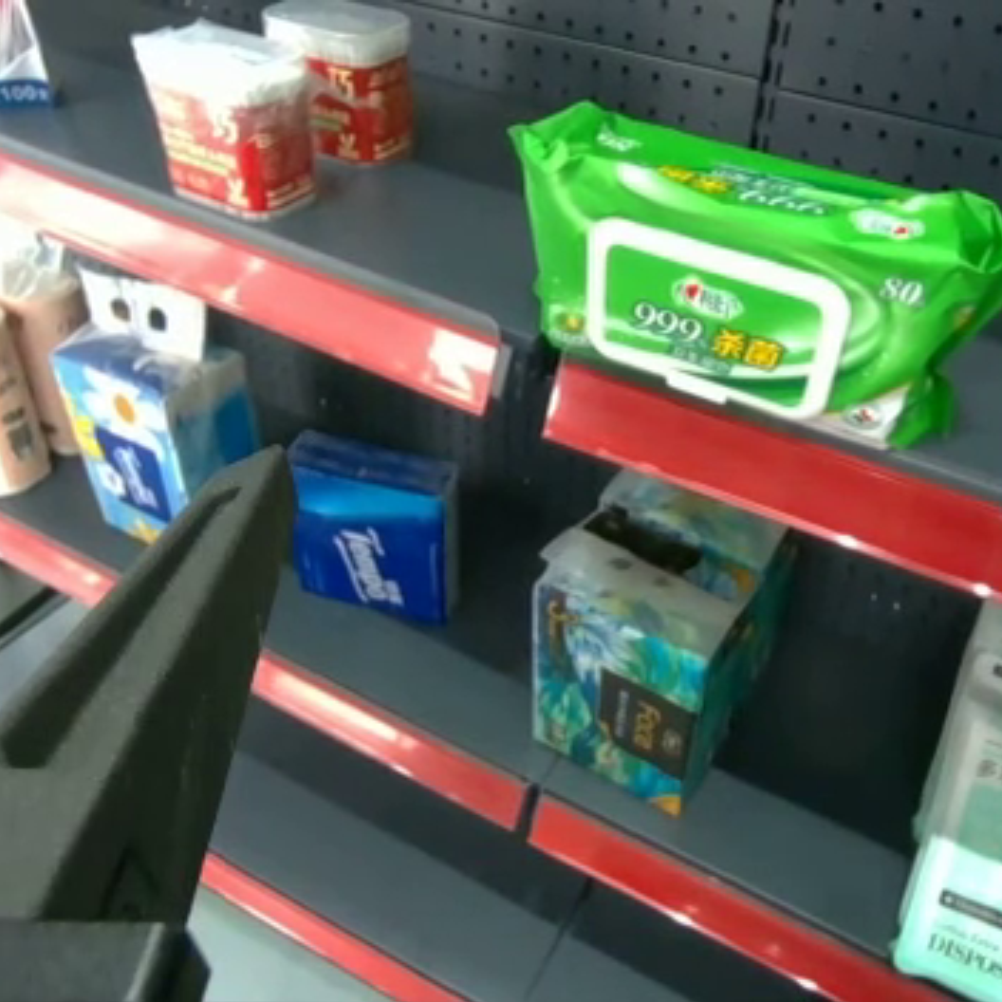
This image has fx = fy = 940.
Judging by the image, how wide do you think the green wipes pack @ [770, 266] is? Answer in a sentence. The true width of the green wipes pack @ [770, 266] is 10.4 centimeters.
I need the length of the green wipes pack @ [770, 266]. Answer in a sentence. The object referred to as the green wipes pack @ [770, 266] is roughly 19.3 centimeters long.
